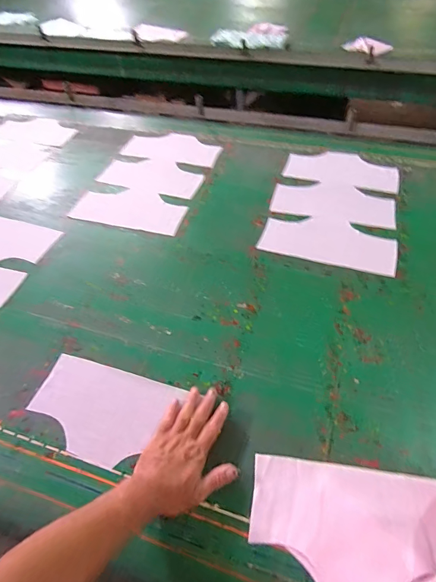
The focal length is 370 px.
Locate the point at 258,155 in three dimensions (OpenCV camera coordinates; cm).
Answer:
(13.2, -43.9, 116.5)

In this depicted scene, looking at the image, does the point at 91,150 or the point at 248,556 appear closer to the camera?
the point at 248,556

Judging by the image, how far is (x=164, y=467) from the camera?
0.566 m

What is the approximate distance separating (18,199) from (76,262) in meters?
0.390

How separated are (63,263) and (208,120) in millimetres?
826

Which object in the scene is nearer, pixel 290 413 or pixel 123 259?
pixel 290 413

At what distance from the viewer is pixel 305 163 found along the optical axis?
1.070 meters

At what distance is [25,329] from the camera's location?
791 mm

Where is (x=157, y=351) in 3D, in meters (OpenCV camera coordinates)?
(-0.121, 0.118, 0.751)

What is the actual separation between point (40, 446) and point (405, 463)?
594 millimetres

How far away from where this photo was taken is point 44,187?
1143 millimetres

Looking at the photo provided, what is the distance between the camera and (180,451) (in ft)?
1.927

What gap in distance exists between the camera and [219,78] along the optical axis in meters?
1.864

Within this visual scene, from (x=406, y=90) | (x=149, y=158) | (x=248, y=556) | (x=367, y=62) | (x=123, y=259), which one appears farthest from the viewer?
(x=406, y=90)

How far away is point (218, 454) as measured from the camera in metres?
0.601

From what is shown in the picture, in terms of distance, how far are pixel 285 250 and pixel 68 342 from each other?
1.699ft

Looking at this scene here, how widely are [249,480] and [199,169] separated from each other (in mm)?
868

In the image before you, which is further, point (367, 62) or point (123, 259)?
point (367, 62)

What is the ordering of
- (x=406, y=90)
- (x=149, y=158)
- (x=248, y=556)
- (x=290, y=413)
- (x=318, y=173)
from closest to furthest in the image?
(x=248, y=556) → (x=290, y=413) → (x=318, y=173) → (x=149, y=158) → (x=406, y=90)

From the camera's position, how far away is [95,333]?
0.784 m

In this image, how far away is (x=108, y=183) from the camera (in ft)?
3.722

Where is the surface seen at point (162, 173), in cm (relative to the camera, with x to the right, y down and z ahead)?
(-17.1, -36.3, 112.0)

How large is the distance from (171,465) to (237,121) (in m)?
1.176
